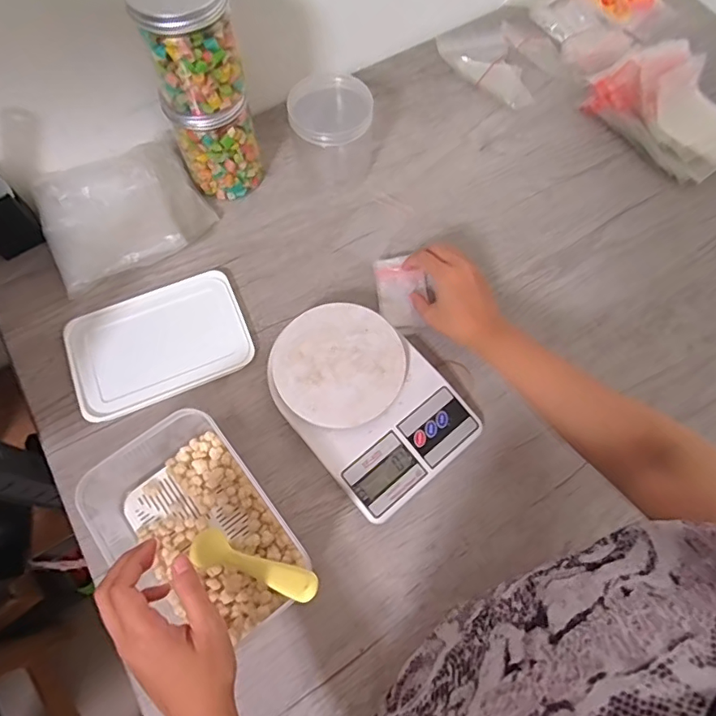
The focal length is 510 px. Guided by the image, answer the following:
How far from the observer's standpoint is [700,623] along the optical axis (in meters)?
0.241

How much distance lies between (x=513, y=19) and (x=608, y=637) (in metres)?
0.796

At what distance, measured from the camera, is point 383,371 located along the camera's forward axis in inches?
20.40

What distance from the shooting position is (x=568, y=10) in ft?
2.534

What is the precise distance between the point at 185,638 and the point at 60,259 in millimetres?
450

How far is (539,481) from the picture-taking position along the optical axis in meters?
0.511

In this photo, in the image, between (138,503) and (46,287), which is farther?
(46,287)

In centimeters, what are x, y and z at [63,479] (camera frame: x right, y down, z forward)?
(-29.6, 12.2, 51.2)

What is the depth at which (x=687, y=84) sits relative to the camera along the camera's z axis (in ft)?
2.148

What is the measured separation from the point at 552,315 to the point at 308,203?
33.1 centimetres

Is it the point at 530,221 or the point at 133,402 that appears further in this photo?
the point at 530,221

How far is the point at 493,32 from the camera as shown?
0.735 meters

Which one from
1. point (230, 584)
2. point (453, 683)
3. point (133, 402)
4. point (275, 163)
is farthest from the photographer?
point (275, 163)

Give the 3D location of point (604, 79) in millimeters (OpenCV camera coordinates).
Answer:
(328, -371, 678)

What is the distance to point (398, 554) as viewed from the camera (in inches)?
19.06

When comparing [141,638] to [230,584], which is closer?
[141,638]

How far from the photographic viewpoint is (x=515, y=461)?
0.517 meters

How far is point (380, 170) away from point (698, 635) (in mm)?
587

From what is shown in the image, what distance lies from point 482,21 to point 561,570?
2.444 feet

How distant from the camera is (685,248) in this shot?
60.5 cm

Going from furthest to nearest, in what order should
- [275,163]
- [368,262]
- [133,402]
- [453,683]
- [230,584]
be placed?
1. [275,163]
2. [368,262]
3. [133,402]
4. [230,584]
5. [453,683]

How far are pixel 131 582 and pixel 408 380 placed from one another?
0.303 m

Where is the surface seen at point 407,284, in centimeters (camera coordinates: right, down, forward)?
(5.6, -8.3, 57.9)
